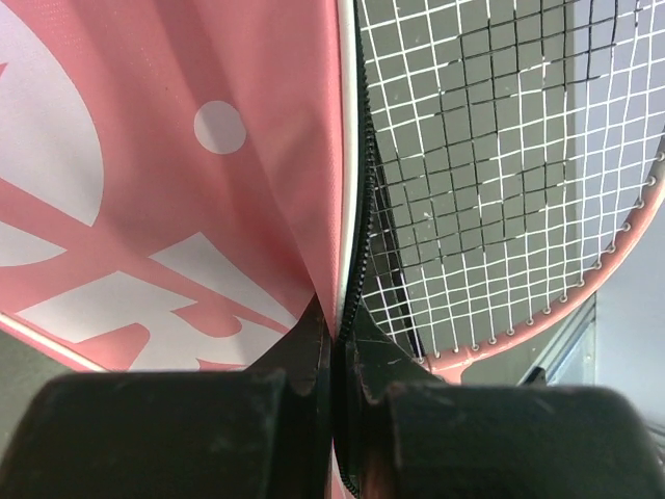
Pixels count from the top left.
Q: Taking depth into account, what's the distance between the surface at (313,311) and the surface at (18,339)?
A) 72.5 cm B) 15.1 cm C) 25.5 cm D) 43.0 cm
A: B) 15.1 cm
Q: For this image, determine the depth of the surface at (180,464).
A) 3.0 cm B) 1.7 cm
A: A) 3.0 cm
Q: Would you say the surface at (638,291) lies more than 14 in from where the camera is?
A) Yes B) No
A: A) Yes
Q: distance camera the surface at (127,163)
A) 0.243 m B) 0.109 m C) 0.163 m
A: C) 0.163 m
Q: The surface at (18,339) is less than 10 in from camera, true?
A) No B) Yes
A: B) Yes
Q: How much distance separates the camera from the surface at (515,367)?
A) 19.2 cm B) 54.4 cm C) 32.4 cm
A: B) 54.4 cm
